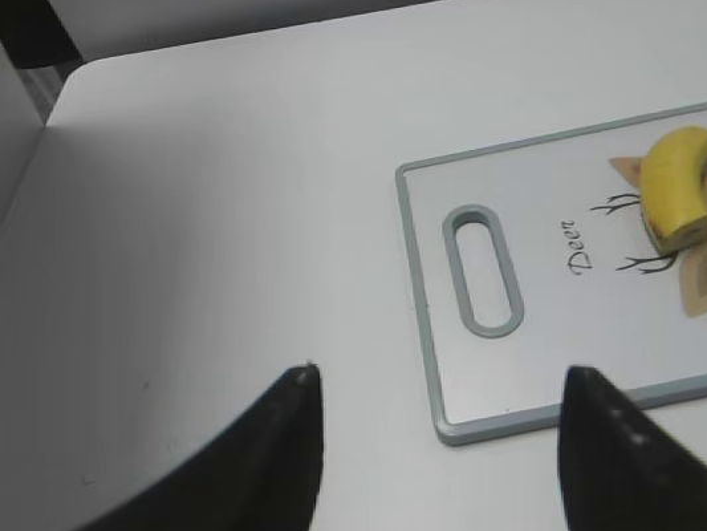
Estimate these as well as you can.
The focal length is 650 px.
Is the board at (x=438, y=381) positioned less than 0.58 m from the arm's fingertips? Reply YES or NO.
YES
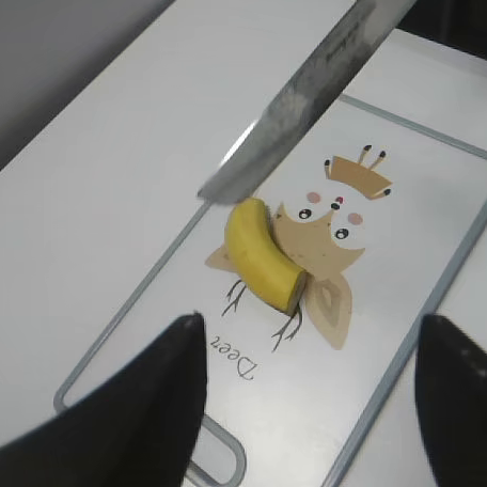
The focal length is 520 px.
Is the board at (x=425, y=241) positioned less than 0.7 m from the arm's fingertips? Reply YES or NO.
YES
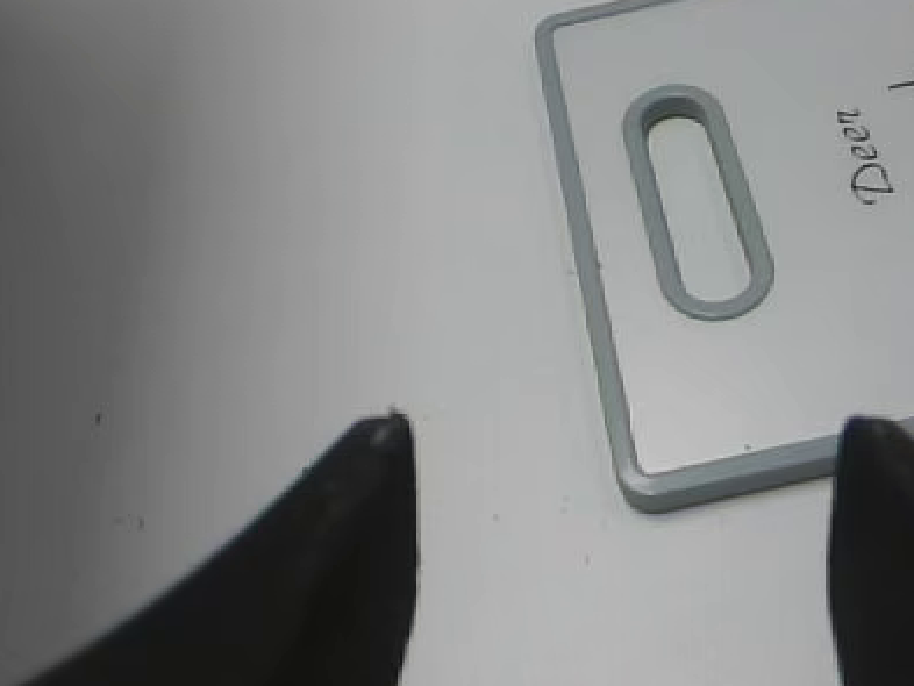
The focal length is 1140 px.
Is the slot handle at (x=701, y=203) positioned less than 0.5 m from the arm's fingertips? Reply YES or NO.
YES
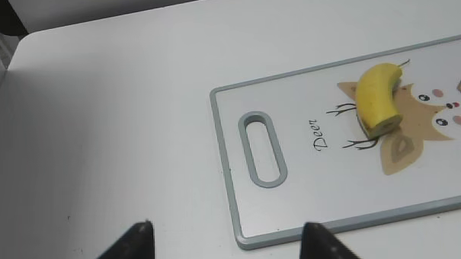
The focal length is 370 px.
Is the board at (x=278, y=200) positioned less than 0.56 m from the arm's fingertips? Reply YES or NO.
YES
